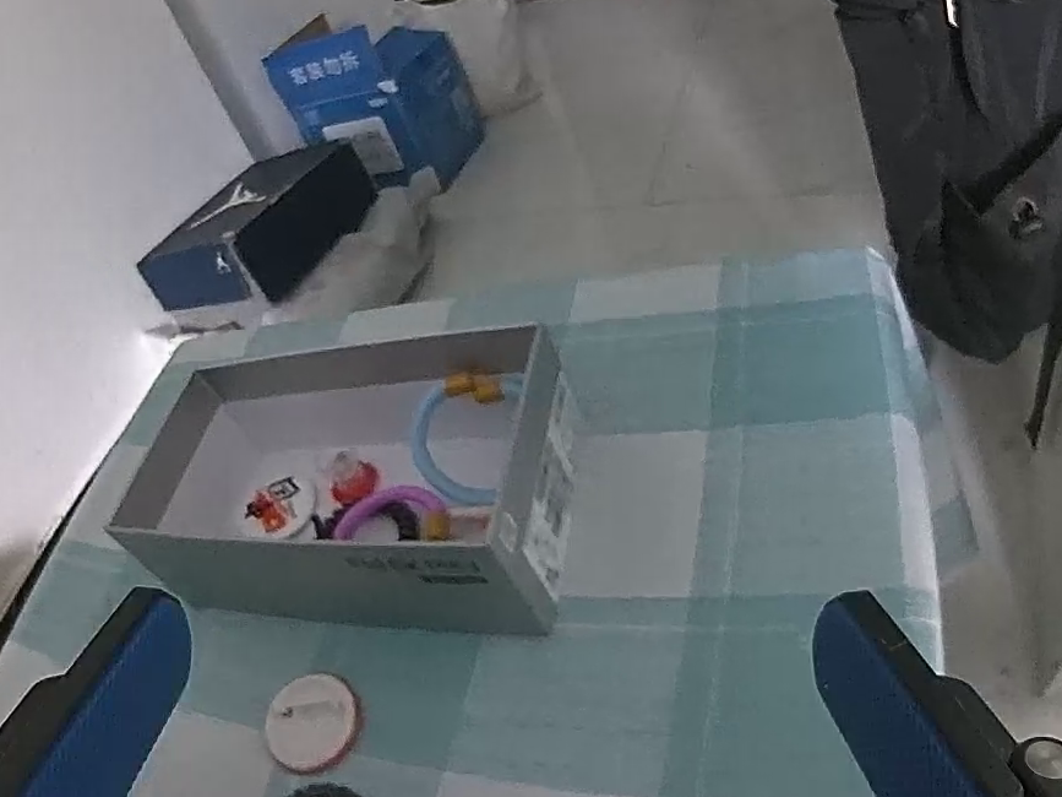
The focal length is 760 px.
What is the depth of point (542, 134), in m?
1.543
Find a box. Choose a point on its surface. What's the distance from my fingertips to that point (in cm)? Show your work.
Where the fingertips would meet: at (512, 584), depth ≈ 12.9 cm
Box: at (256, 418), depth ≈ 36.1 cm
Forward = object depth − fingertip depth = 36.1 − 12.9 = 23.2 cm
Right of the fingertips ≈ -12.5 cm
Down from the fingertips ≈ -1.5 cm
Straight-line distance = √(forward² + right² + down²) = √(23.2² + (-12.5)² + (-1.5)²) = 26.4 cm
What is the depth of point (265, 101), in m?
1.441
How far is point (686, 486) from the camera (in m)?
0.281
